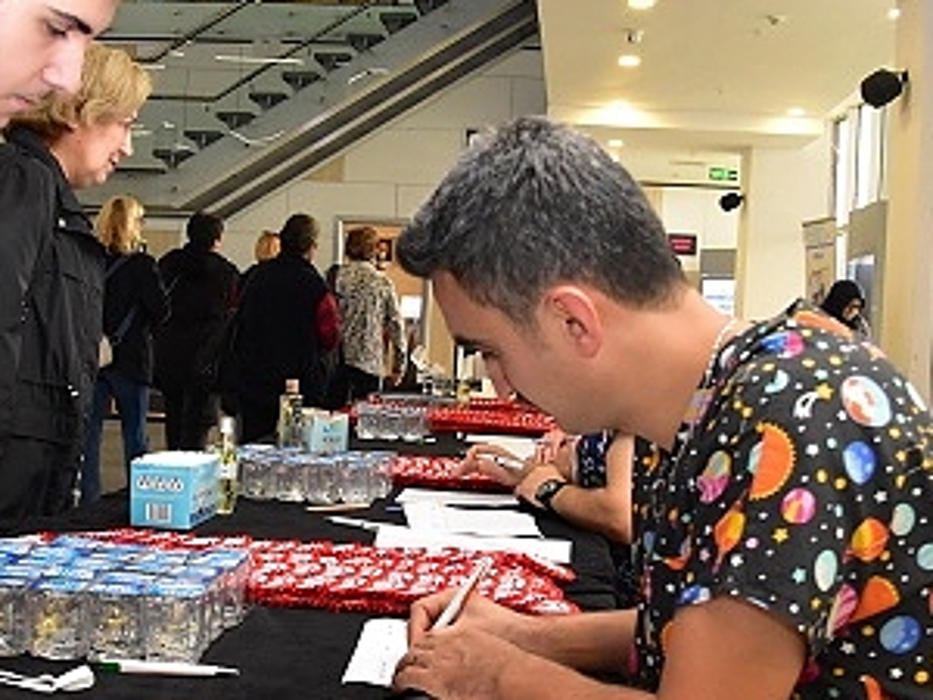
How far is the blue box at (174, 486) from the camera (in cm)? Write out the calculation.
Edge pixels: (129, 490), (218, 490)
True span parallel to the image plane: about 13.4 cm
Span in the image = 218 - 129 = 89 px
Focal length: about 1450 px
Depth = focal length * true span / span in the image = 1450 * 13.4 / 89 = 218.3 cm
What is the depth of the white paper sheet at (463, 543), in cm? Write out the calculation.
Edge pixels: (375, 538), (571, 555)
True span parallel to the image plane: about 29.0 cm
Span in the image = sqrt((571 - 375)^2 + (555 - 538)^2) = 197 px
Depth = focal length * true span / span in the image = 1450 * 29.0 / 197 = 213.5 cm
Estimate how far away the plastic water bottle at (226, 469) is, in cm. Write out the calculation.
Edge pixels: (221, 411), (229, 514)
True span parallel to the image plane: about 17.0 cm
Span in the image = sqrt((229 - 221)^2 + (514 - 411)^2) = 103 px
Depth = focal length * true span / span in the image = 1450 * 17.0 / 103 = 239.3 cm
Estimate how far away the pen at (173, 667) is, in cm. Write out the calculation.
Edge pixels: (90, 664), (238, 673)
True span parallel to the image plane: about 13.3 cm
Span in the image = sqrt((238 - 90)^2 + (673 - 664)^2) = 148 px
Depth = focal length * true span / span in the image = 1450 * 13.3 / 148 = 130.3 cm
